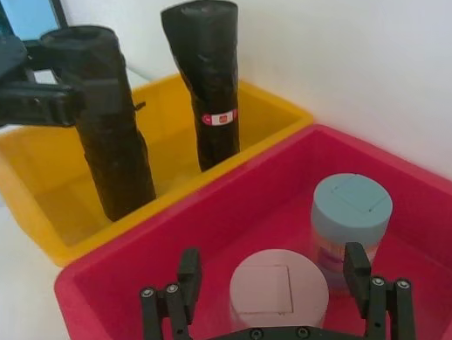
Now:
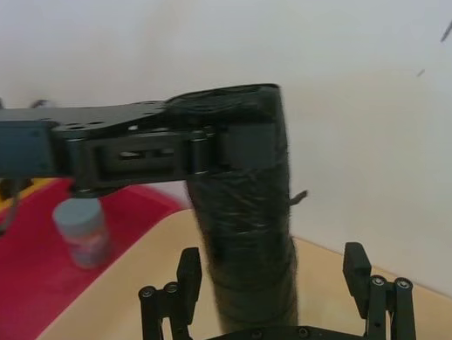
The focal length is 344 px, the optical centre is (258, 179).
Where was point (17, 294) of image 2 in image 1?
[225, 325]
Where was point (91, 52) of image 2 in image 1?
out of view
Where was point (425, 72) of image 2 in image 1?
out of view
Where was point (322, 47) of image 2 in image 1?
out of view
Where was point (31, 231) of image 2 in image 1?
[241, 222]
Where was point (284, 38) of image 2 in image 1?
out of view
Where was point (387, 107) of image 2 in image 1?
out of view
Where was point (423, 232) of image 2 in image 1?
out of view
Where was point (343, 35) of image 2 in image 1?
out of view
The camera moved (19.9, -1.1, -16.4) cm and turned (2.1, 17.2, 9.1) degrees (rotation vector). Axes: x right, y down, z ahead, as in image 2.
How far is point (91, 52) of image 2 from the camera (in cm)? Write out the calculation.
Same point in image 1: out of view, so can't triangulate
Depth by eye ≈ 40.1 cm
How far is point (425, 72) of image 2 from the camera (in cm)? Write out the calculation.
Same point in image 1: out of view, so can't triangulate
Depth by eye ≈ 24.2 cm
